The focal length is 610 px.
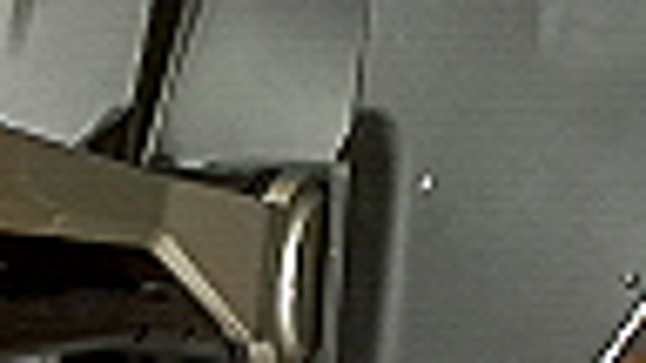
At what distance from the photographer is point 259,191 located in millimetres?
440

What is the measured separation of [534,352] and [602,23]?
0.733ft

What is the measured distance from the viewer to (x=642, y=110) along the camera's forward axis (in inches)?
14.97

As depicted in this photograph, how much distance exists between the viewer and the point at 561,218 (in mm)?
387

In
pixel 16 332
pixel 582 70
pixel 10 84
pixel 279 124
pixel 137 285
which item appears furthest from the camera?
pixel 10 84

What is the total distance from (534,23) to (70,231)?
1.046ft

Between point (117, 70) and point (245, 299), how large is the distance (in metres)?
0.248

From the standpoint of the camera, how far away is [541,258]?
38.7 cm

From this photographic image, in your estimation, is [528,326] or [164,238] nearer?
[164,238]

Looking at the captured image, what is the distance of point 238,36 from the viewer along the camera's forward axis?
510 millimetres

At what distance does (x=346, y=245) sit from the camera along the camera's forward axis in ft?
1.362

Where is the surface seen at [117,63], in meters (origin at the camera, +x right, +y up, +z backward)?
(-0.166, 0.097, -0.505)

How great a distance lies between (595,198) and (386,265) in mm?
143

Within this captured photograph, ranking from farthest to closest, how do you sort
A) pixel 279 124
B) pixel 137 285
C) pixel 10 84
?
1. pixel 10 84
2. pixel 279 124
3. pixel 137 285

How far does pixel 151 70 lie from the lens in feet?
1.673

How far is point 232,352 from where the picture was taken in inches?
15.44

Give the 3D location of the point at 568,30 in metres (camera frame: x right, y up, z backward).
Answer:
(0.169, 0.104, -0.401)

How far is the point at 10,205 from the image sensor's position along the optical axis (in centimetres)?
26.0

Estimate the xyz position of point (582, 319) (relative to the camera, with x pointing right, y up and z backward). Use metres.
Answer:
(0.163, -0.087, -0.375)

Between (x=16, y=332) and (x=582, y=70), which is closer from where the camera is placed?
(x=16, y=332)

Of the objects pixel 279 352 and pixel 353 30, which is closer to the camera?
pixel 279 352

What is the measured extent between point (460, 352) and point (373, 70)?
203 mm

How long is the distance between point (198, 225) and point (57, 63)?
27.6 centimetres
